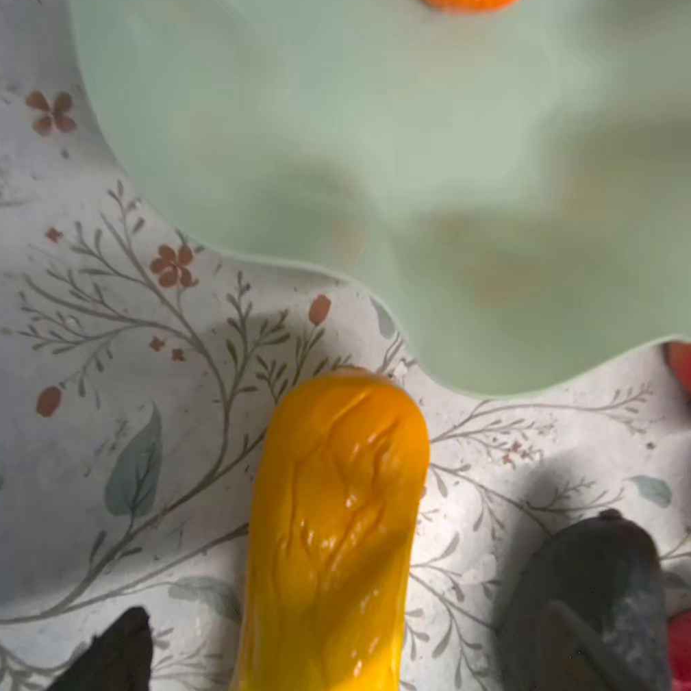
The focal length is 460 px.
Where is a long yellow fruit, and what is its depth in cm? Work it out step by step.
Pixel: (340, 478)
Edges: (247, 569), (405, 595)
Size in pixels = √((405 − 247)² + (595 − 569)²) = 160 px
True size ≈ 4.1 cm
Depth = focal length × true size / size in pixels = 460 × 4.1 / 160 = 11.8 cm
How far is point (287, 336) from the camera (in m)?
0.150
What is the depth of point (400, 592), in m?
0.121
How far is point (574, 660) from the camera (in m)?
0.080
